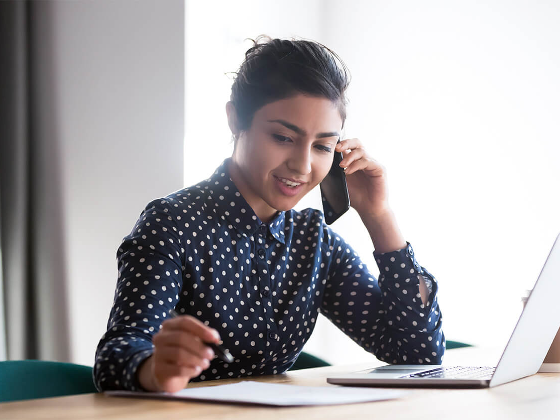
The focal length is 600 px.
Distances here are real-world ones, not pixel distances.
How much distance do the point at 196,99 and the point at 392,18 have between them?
111 centimetres

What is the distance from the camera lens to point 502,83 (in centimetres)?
256

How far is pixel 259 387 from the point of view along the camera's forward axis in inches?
34.2

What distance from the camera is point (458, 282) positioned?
270cm

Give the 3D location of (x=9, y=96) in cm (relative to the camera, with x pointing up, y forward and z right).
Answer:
(51, 273, -121)

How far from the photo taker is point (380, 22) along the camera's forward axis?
3.02m

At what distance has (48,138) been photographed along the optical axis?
282 cm

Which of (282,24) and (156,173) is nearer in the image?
(156,173)

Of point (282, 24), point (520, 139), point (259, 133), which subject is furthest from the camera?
point (282, 24)

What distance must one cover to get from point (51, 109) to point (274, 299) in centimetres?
194

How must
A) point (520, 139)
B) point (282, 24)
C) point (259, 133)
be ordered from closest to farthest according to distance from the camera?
point (259, 133)
point (520, 139)
point (282, 24)

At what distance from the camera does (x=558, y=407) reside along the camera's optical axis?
776 millimetres

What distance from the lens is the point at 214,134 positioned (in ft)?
8.82

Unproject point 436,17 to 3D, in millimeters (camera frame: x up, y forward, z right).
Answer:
(892, 2788, 725)

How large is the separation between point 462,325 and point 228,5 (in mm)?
1778

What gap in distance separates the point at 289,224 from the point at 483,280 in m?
1.48

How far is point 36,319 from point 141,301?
209 cm

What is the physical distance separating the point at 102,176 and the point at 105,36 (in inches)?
24.2

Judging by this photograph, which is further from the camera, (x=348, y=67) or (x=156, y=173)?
(x=348, y=67)

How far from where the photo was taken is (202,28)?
2590mm

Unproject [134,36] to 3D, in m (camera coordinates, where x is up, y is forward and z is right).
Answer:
(0.74, 2.59, -0.62)

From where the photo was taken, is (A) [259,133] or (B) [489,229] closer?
(A) [259,133]

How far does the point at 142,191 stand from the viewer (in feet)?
8.36
